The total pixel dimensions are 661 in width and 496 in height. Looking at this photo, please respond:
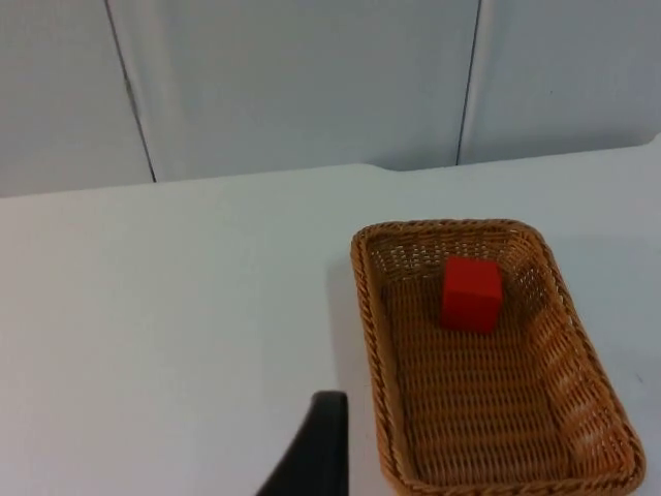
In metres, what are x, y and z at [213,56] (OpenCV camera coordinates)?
(-0.135, -0.226, 0.708)

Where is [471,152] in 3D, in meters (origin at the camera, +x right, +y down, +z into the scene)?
(0.185, -0.145, 0.860)

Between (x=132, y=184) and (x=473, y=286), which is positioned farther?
(x=132, y=184)

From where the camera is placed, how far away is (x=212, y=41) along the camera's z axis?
69.6cm

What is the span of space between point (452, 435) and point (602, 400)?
0.119m

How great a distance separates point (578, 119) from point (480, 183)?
17.7 cm

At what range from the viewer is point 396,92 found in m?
0.779

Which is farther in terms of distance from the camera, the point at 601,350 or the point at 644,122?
the point at 644,122

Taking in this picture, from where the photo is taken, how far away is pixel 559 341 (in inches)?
21.79

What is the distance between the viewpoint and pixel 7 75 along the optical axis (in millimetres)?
687

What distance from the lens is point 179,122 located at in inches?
29.87

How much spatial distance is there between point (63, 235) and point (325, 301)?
32.6 cm

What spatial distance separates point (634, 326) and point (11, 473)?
570mm

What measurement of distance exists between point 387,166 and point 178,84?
290mm

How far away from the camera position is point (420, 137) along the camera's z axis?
0.831 meters

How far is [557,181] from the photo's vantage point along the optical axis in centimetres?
79.7

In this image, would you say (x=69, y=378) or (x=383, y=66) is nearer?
(x=69, y=378)

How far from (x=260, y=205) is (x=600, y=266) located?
39.3 cm

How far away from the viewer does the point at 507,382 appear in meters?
0.556

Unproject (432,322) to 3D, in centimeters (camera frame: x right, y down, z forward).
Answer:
(9.3, 6.1, 60.8)

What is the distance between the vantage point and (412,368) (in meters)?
0.567
